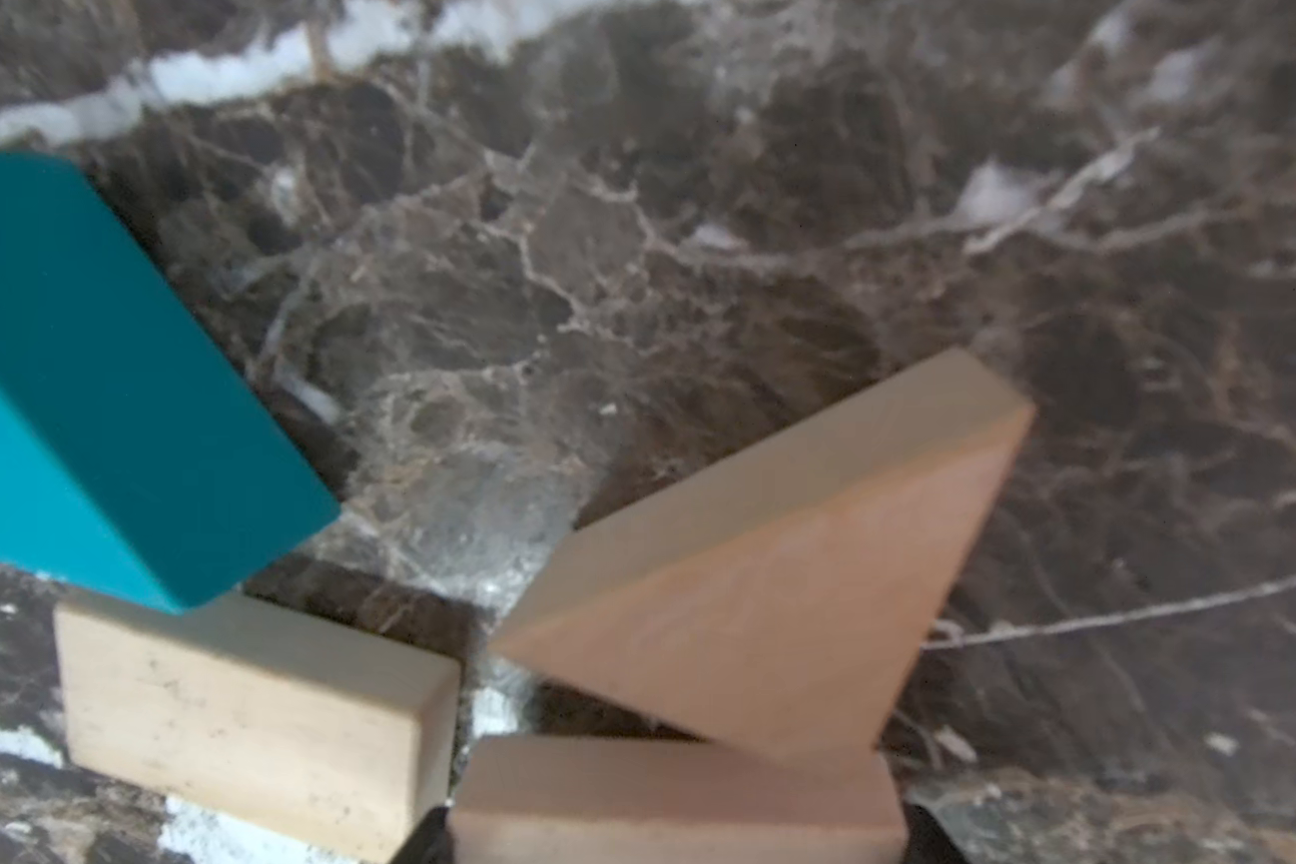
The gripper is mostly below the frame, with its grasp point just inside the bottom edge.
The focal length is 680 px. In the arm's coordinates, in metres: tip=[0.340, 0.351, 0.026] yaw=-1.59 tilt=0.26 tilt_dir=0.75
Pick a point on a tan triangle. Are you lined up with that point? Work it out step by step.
Tan triangle: pixel (735, 609)
Where the gripper would land: (676, 848)
Gap right in the picture ≈ 0.009 m
Gap up in the picture ≈ 0.044 m
Picture right, in the arm's axes = (cos(yaw), sin(yaw)) = (cos(-1.59), sin(-1.59)) = (-0.019, -1.000)
Picture up, in the arm's axes = (-sin(yaw), cos(yaw)) = (1.000, -0.019)
Move = gap right × picture right + gap up × picture up = 0.009 × (-0.019, -1.000) + 0.044 × (1.000, -0.019) = (0.044, -0.010) m
Target = tip + move = (0.340, 0.351) + (0.044, -0.010) = (0.384, 0.341) m
Distance to move = √(0.044² + (-0.010)²) = 0.045 m
Lined up (within 0.02 m)? 0.045 ≥ 0.02, so no
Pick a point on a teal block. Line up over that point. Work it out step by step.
Teal block: pixel (74, 447)
Where the gripper would land: (676, 848)
Gap right in the picture ≈ -0.065 m
Gap up in the picture ≈ 0.056 m
Picture right, in the arm's axes = (cos(yaw), sin(yaw)) = (cos(-1.59), sin(-1.59)) = (-0.019, -1.000)
Picture up, in the arm's axes = (-sin(yaw), cos(yaw)) = (1.000, -0.019)
Move = gap right × picture right + gap up × picture up = -0.065 × (-0.019, -1.000) + 0.056 × (1.000, -0.019) = (0.057, 0.064) m
Target = tip + move = (0.340, 0.351) + (0.057, 0.064) = (0.397, 0.415) m
Distance to move = √(0.057² + 0.064²) = 0.086 m
Lined up to begin with (within 0.02 m)? 0.086 ≥ 0.02, so no
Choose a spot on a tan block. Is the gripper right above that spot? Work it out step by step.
Tan block: pixel (241, 705)
Where the gripper would land: (676, 848)
Gap right in the picture ≈ -0.065 m
Gap up in the picture ≈ 0.015 m
Picture right, in the arm's axes = (cos(yaw), sin(yaw)) = (cos(-1.59), sin(-1.59)) = (-0.019, -1.000)
Picture up, in the arm's axes = (-sin(yaw), cos(yaw)) = (1.000, -0.019)
Move = gap right × picture right + gap up × picture up = -0.065 × (-0.019, -1.000) + 0.015 × (1.000, -0.019) = (0.016, 0.065) m
Target = tip + move = (0.340, 0.351) + (0.016, 0.065) = (0.356, 0.416) m
Distance to move = √(0.016² + 0.065²) = 0.067 m
Lined up (within 0.02 m)? 0.067 ≥ 0.02, so no
